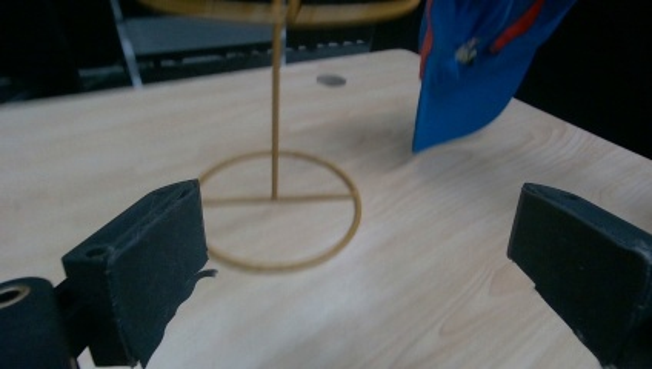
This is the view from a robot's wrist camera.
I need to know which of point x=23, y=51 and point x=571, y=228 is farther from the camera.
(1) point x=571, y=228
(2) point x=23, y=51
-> 2
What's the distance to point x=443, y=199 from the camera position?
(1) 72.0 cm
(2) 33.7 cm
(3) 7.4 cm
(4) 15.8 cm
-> 2
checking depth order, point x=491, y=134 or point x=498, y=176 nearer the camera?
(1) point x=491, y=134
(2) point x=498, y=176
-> 2
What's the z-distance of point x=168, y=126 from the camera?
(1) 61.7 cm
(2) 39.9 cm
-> 2
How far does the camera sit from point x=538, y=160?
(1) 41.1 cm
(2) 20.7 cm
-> 1
